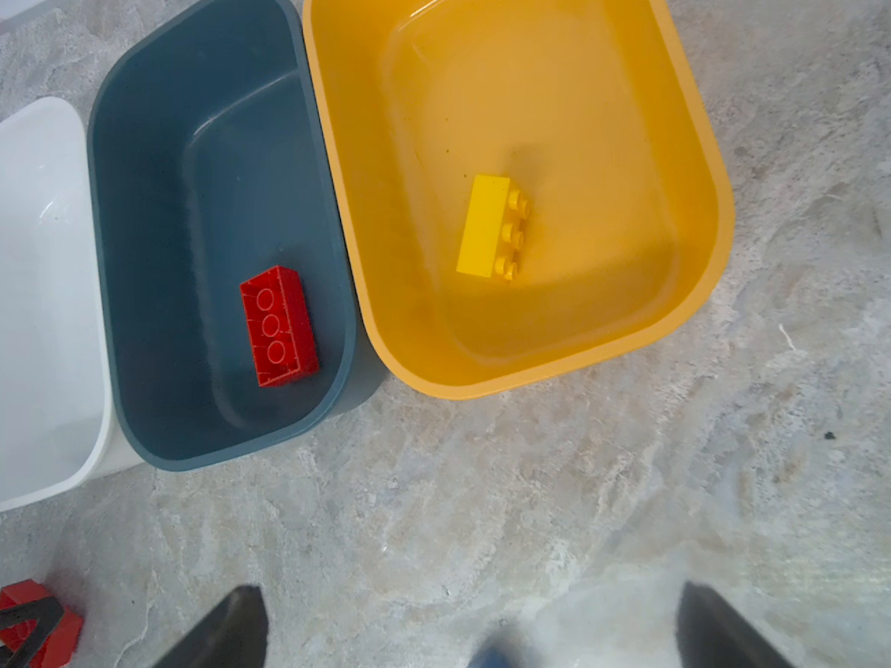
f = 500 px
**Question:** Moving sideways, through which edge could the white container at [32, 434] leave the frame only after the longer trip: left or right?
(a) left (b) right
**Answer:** (b) right

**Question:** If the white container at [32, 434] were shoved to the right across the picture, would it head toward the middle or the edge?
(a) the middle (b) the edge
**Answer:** (a) the middle

